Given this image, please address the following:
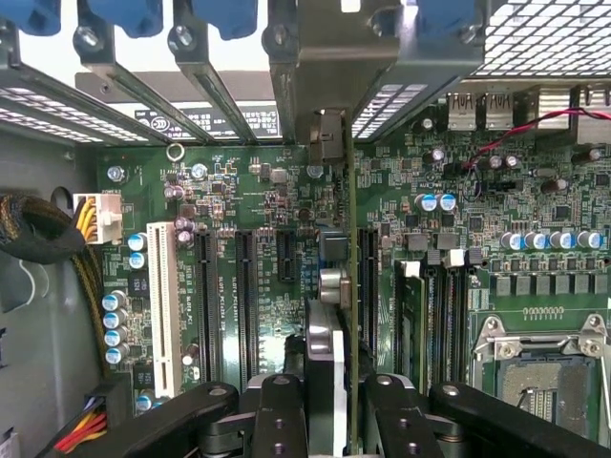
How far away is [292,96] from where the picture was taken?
0.11 m

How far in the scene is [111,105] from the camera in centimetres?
11.8

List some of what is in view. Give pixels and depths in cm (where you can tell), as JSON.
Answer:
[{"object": "CPU socket", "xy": [544, 373], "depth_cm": 19.9}, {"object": "gpu", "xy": [331, 287]}, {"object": "motherboard", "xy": [259, 200], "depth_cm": 19.0}]

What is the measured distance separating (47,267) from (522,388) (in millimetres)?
239

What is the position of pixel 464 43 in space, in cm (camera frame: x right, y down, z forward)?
(3.4, -4.1, 8.0)

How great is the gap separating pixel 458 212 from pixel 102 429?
0.20 m

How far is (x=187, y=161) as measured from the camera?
0.617 feet

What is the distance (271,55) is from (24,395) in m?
0.16

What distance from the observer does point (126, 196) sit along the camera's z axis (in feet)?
0.62

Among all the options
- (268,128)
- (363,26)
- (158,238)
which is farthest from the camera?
(158,238)

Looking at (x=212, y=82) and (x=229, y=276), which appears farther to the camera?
(x=229, y=276)

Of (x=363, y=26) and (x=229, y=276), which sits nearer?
(x=363, y=26)

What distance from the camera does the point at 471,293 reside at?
0.644 feet

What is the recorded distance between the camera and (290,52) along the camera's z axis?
0.08 meters

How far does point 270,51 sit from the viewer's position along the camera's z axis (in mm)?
82

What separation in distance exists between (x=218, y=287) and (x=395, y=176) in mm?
107

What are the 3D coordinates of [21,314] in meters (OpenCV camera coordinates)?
(-0.111, 0.032, 0.146)

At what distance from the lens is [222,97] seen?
109 mm
